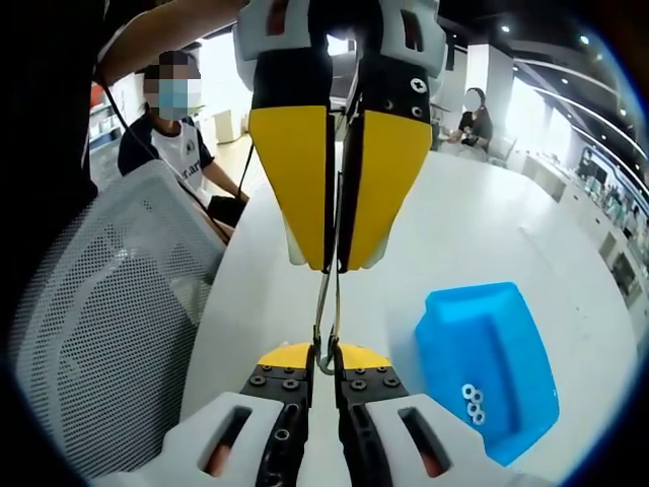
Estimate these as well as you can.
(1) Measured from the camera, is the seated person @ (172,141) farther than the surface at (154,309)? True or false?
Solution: true
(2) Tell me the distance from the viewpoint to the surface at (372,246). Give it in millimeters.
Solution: 60 mm
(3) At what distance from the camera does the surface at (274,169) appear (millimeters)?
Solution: 50 mm
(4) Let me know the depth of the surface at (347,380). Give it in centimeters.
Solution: 7.1 cm
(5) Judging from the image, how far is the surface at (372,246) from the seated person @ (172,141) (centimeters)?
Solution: 74.5 cm
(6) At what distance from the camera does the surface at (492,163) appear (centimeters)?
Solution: 145.6 cm
